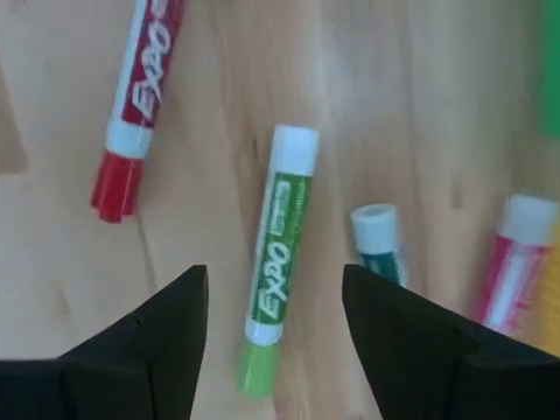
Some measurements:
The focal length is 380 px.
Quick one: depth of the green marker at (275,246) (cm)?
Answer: 15.1 centimetres
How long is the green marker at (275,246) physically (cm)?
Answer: 11.5 centimetres
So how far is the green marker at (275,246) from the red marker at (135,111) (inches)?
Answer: 2.9 inches
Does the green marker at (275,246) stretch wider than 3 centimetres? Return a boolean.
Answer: False
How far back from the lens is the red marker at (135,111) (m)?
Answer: 0.140 metres
